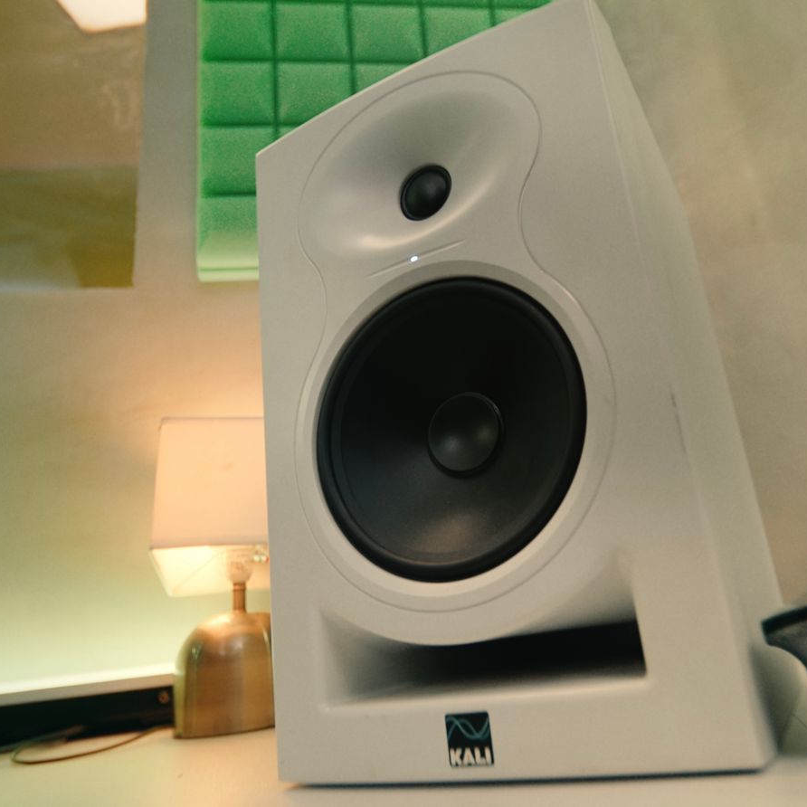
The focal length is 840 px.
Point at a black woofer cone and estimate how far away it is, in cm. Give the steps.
Pixel: (450, 428)
Edges: (394, 573), (505, 287)
Apparent size = sqrt((505 - 394)**2 + (573 - 287)**2) = 307 px
True size ~ 16.1 cm
Distance from the camera = focal length * true size / apparent size = 840 * 16.1 / 307 = 44.1 cm
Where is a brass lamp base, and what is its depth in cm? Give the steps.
Pixel: (225, 674)
Edges: (208, 736), (245, 586)
Apparent size = sqrt((245 - 208)**2 + (736 - 586)**2) = 154 px
True size ~ 11.9 cm
Distance from the camera = focal length * true size / apparent size = 840 * 11.9 / 154 = 64.9 cm
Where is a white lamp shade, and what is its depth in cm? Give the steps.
Pixel: (208, 500)
Edges: (196, 593), (219, 418)
Apparent size = sqrt((219 - 196)**2 + (593 - 418)**2) = 177 px
True size ~ 14.7 cm
Distance from the camera = focal length * true size / apparent size = 840 * 14.7 / 177 = 69.8 cm
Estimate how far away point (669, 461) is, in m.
0.380
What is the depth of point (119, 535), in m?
0.804
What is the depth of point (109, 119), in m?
0.917
